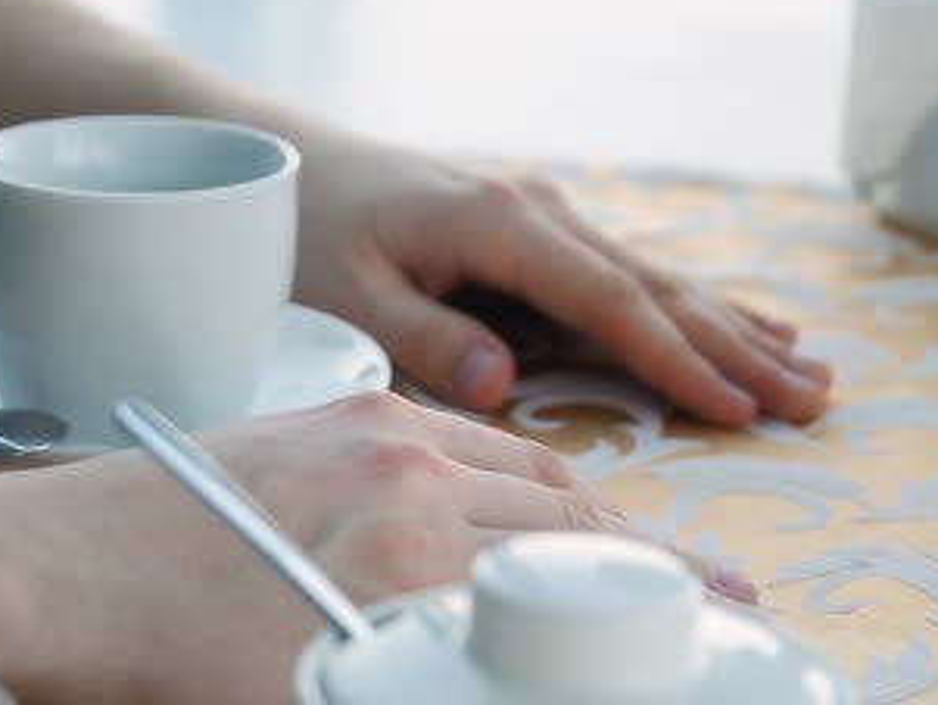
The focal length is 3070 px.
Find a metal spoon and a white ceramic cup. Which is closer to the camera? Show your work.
Metal spoon: at (241, 513), depth ≈ 59.9 cm
White ceramic cup: at (132, 263), depth ≈ 74.8 cm
Comparison: 59.9 < 74.8
Closer to the camera: metal spoon
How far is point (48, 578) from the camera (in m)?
0.642
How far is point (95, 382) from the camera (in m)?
0.762
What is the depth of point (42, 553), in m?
0.648
